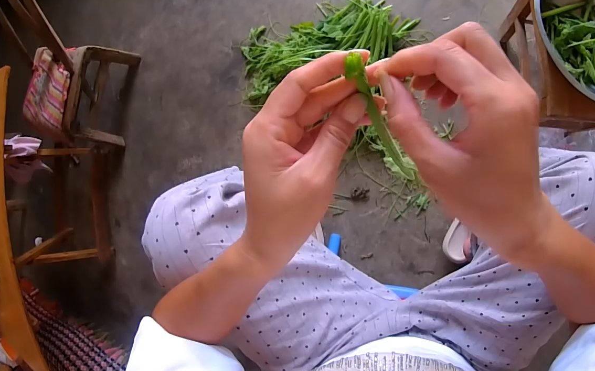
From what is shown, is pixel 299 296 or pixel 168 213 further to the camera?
pixel 299 296

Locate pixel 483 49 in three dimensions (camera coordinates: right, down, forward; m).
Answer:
(0.091, -0.067, 0.131)

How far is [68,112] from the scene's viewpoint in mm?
743

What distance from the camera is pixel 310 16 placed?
0.790 meters

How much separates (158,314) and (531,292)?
1.338ft

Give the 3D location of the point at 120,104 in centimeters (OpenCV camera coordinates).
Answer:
(-64.9, -28.0, 102.3)

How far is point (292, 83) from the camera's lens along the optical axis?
0.178 meters

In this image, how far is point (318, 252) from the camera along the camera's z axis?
1.626 ft

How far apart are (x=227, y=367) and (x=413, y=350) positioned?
9.53 inches

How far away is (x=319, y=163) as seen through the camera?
0.605 ft

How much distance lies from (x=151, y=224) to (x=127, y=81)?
88.6 cm

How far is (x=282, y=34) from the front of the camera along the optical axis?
0.814m

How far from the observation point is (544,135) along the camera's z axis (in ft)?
1.922

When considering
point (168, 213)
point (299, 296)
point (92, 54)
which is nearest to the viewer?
point (168, 213)

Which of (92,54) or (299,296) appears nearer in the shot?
(299,296)

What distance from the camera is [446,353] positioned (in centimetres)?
36.4

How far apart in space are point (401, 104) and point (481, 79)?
1.77 inches

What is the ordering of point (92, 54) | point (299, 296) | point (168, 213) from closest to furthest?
point (168, 213)
point (299, 296)
point (92, 54)

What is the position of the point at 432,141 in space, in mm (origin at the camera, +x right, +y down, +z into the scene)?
(67, -22, 151)

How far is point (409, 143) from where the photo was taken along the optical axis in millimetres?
158

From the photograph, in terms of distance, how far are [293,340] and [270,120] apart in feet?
1.062

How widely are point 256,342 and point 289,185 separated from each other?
0.953 ft
